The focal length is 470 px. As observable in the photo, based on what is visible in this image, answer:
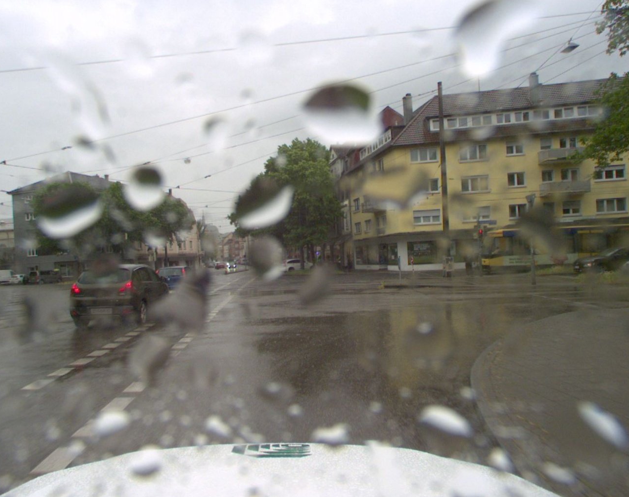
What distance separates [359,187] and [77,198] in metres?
35.7

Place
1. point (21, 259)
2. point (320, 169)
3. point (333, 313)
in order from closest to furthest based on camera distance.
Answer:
1. point (333, 313)
2. point (320, 169)
3. point (21, 259)

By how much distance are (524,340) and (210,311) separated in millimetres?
9381

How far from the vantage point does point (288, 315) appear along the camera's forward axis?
1340cm

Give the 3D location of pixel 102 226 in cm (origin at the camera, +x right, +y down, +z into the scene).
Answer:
(-3081, -311, 6560)

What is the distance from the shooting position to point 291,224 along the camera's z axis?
169ft

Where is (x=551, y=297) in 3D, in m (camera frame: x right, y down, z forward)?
(15.14, 3.19, 32.70)

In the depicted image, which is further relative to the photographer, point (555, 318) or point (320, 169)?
point (320, 169)

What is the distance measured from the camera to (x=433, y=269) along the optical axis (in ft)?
144

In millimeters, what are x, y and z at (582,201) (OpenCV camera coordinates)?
(22486, -3905, 43445)

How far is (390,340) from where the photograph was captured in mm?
9166

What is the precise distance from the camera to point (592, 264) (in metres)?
26.8

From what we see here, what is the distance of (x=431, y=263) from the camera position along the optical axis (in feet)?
145

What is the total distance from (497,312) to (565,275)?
18908 millimetres

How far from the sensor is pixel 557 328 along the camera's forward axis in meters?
9.71

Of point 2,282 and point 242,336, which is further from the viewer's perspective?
point 2,282

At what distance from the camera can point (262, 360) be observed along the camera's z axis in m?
7.39

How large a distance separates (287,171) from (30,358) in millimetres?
42586

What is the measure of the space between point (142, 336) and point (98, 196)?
65.7m

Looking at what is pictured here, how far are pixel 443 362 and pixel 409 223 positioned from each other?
123 ft

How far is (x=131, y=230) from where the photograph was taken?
69186 millimetres

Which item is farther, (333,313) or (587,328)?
(333,313)

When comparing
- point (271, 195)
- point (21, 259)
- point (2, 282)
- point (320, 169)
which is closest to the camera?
point (320, 169)
